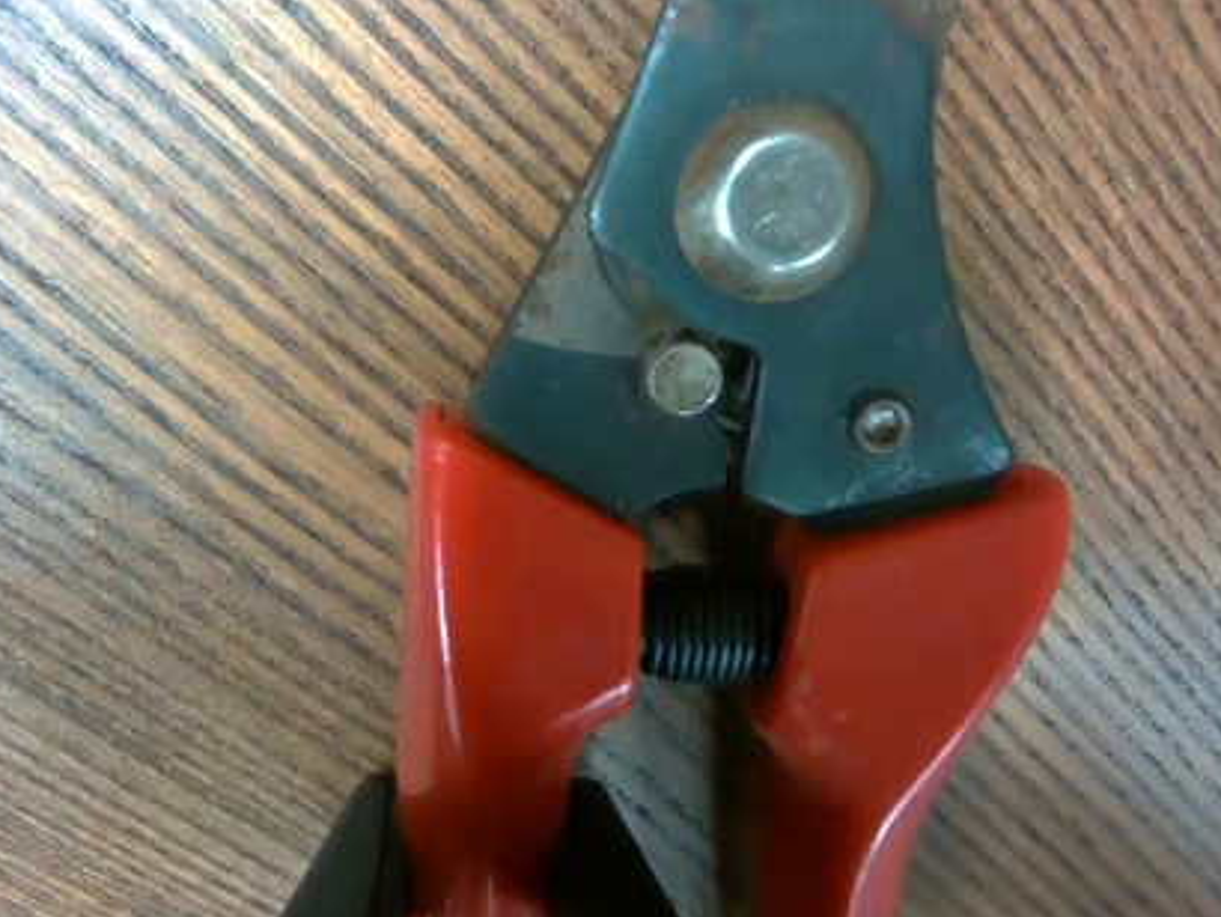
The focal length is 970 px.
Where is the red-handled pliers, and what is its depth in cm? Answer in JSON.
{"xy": [731, 352], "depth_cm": 7.0}
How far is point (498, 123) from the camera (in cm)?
7.8
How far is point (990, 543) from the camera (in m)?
0.072
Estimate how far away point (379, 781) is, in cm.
9.3
